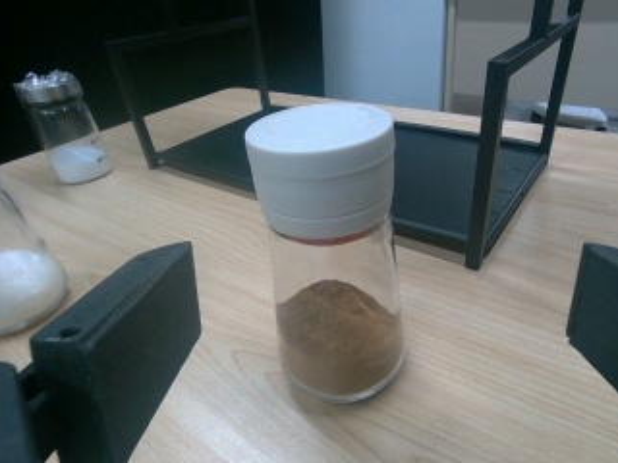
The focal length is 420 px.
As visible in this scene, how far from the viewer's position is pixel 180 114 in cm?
78.2

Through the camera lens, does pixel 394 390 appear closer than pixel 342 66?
Yes

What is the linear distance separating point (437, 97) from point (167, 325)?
1.934 meters

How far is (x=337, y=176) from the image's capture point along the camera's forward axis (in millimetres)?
159

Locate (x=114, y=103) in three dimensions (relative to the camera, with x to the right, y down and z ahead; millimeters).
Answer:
(-488, -326, 1109)

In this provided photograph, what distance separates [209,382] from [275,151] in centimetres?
16.4

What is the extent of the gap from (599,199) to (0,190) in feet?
1.609

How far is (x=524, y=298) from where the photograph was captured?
0.282 metres

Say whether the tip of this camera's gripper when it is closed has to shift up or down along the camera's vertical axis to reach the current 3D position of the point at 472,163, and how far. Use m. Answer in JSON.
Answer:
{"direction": "up", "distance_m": 0.080}

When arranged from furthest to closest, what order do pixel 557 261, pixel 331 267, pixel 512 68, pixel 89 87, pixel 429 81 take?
pixel 429 81 → pixel 89 87 → pixel 557 261 → pixel 512 68 → pixel 331 267

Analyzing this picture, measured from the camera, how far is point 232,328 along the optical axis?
296 millimetres

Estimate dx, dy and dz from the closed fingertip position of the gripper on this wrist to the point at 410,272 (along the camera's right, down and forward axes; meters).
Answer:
(0.061, 0.026, 0.212)

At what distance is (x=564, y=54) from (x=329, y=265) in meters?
0.359

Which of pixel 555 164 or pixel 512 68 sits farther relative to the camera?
pixel 555 164

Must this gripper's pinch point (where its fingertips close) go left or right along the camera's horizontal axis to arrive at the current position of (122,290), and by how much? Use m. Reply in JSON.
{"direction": "left", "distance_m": 0.050}

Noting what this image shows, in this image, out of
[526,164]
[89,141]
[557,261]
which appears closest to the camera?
[557,261]

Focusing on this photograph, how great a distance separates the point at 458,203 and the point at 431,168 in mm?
76

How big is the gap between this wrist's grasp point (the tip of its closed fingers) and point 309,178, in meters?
0.058

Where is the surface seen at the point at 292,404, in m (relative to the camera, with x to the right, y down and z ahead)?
(-0.009, 0.097, 0.238)

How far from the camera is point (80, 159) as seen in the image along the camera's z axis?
1.768ft

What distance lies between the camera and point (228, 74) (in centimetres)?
121.1

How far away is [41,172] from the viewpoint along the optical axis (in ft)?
1.972

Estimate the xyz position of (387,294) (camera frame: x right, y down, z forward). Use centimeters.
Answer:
(3.9, 3.1, 20.7)

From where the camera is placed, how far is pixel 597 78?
1.368m

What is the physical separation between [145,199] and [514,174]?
39.3 cm

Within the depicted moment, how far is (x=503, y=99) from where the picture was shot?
0.800 ft

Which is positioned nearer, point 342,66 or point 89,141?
point 89,141
